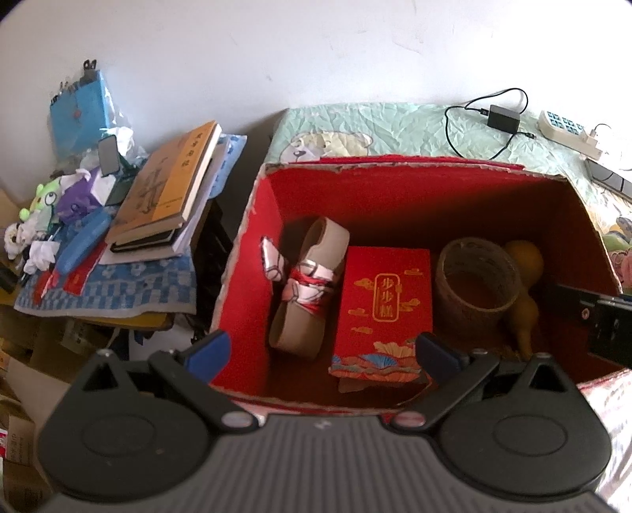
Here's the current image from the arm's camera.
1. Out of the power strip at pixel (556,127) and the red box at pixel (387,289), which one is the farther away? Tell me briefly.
Probably the power strip.
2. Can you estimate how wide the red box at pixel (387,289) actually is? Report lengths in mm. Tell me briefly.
Something like 78 millimeters.
